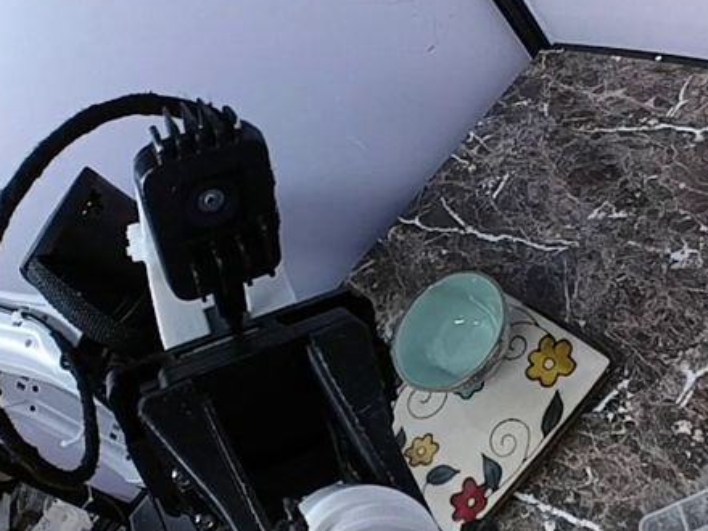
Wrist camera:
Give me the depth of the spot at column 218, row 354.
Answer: 17.6 centimetres
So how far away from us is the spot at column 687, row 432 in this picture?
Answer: 34.9 centimetres
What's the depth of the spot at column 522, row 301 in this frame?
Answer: 53.6 centimetres
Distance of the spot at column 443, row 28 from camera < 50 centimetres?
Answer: no
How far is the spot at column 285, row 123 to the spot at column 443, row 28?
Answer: 27.7 centimetres
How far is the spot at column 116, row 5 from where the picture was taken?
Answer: 56.8 centimetres
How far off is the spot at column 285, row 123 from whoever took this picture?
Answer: 71.1 centimetres
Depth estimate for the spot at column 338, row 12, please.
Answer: 68.5 centimetres
